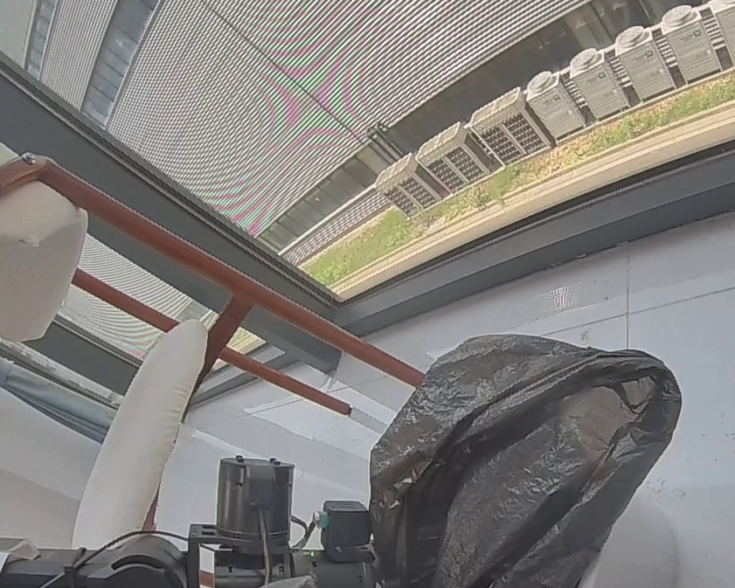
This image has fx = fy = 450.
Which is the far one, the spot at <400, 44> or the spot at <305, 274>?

The spot at <305, 274>.

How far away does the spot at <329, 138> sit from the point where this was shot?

84.1 centimeters.

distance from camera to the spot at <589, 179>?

68.3 centimeters.

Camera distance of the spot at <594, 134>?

63.3 centimeters.

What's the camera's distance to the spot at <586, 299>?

64.5 centimeters.

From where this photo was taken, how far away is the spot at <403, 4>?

59.7 centimeters.

